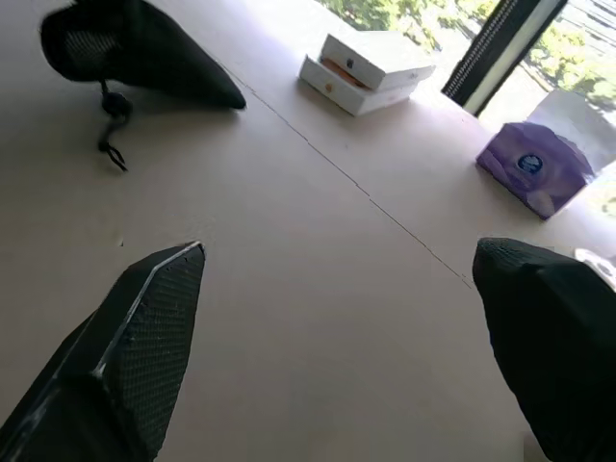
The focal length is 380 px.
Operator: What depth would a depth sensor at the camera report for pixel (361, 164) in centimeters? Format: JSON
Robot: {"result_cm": 37.8}
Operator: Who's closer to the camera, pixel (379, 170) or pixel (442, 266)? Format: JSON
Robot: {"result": "pixel (442, 266)"}
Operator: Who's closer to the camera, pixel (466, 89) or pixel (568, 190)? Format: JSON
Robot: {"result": "pixel (568, 190)"}
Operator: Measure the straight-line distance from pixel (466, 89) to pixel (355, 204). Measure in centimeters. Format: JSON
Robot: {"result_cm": 64.0}
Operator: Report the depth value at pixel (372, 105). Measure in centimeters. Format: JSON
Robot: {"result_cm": 47.1}
